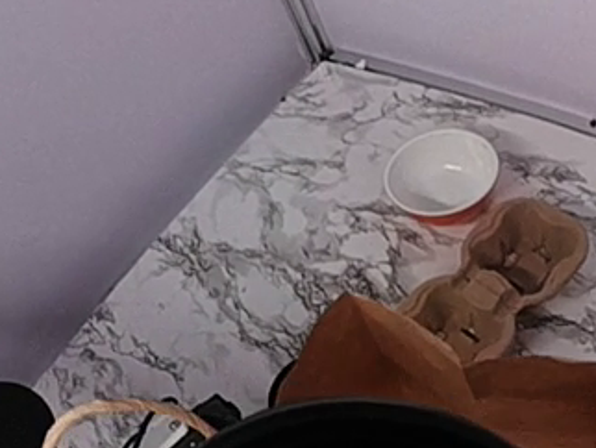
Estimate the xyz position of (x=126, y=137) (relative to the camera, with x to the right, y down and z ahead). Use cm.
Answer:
(-21.9, -11.2, 79.5)

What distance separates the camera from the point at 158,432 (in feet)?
1.213

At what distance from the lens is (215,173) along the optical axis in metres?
0.917

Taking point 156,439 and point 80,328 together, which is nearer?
point 156,439

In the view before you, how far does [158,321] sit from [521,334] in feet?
1.329

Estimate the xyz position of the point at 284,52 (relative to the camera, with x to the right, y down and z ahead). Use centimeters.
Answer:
(-2.3, -25.8, 94.2)

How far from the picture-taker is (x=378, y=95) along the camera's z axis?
836 millimetres

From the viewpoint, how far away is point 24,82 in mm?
669

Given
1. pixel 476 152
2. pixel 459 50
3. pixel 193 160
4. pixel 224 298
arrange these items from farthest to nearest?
pixel 193 160, pixel 459 50, pixel 224 298, pixel 476 152

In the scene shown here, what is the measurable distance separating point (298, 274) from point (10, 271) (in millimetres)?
355

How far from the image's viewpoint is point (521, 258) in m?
0.593

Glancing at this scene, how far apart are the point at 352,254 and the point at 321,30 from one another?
0.421 m

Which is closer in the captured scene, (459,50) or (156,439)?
(156,439)

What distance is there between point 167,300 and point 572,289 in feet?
1.481

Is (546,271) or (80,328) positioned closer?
(546,271)

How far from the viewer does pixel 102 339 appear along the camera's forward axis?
0.743 meters

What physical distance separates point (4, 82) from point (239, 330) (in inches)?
15.00

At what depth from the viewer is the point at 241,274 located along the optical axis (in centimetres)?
72.0

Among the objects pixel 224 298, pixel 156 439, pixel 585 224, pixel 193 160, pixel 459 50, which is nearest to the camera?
pixel 156 439

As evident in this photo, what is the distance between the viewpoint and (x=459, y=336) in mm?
555

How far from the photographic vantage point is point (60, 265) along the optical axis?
77.9 centimetres

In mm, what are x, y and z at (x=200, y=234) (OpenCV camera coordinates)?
(-121, 12, 790)

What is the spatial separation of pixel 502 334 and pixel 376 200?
0.832 feet
